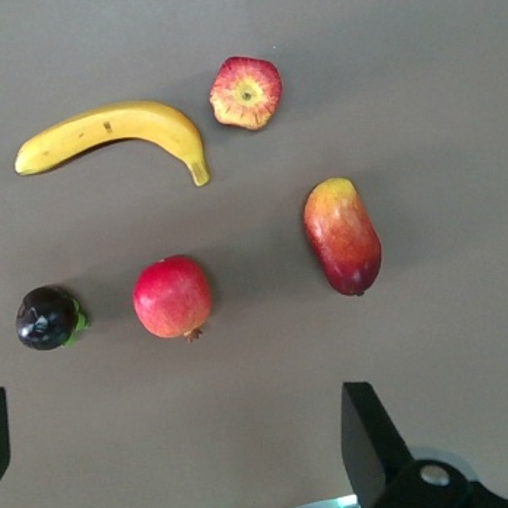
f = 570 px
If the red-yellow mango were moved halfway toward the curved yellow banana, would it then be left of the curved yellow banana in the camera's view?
no
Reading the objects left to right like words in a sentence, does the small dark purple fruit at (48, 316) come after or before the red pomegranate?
before
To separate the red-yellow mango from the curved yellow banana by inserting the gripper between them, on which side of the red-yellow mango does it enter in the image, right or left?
left
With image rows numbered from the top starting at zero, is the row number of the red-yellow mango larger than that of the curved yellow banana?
yes
